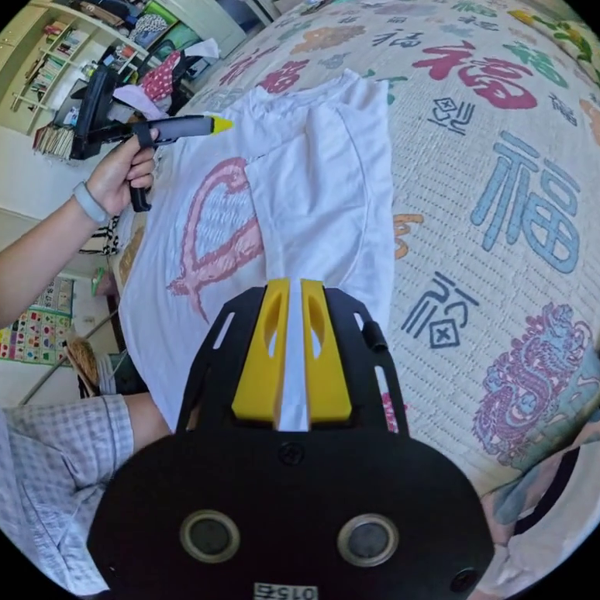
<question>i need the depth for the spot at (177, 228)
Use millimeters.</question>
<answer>340 millimeters.</answer>
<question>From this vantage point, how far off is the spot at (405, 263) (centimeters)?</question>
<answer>17.5 centimeters.</answer>
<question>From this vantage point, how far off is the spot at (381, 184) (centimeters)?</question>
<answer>18.6 centimeters.</answer>
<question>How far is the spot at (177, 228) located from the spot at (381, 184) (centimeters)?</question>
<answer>33.8 centimeters.</answer>
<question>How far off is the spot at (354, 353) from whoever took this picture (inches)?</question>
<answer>3.0 inches.</answer>
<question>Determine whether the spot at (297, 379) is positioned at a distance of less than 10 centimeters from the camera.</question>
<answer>No.</answer>
